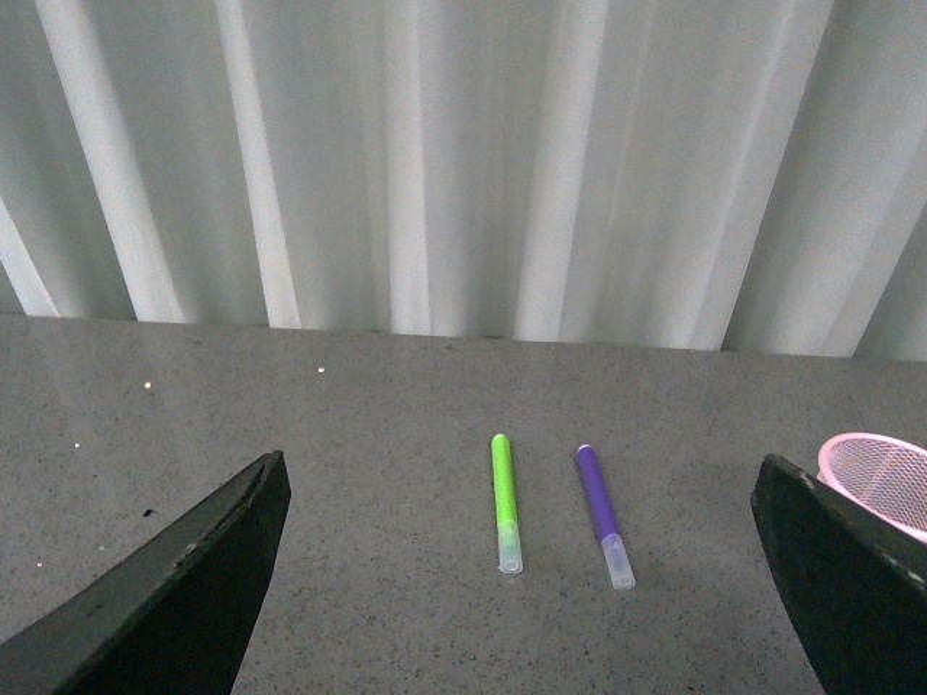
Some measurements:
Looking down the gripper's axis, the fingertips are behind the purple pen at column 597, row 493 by 0.263 m.
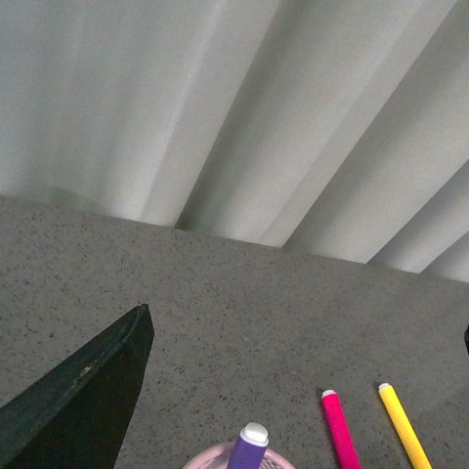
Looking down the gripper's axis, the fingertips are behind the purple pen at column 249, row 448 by 0.035 m.
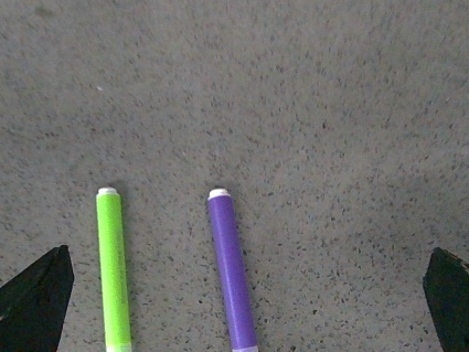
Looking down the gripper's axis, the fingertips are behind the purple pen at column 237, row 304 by 0.104 m.
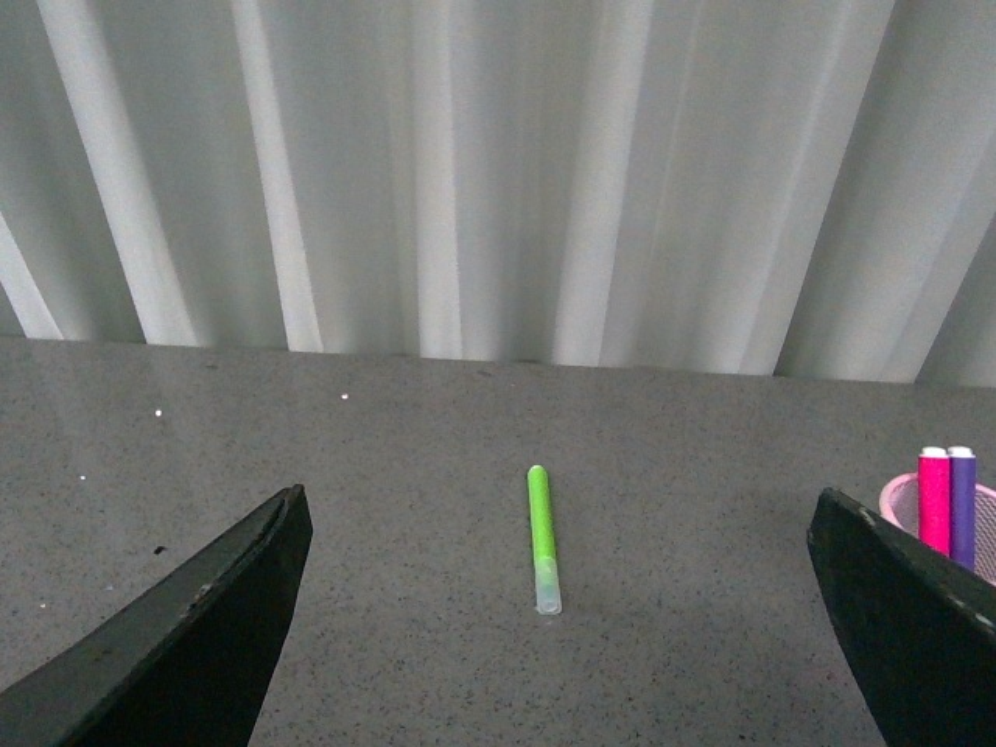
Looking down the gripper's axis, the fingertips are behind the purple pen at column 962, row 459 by 0.220 m.
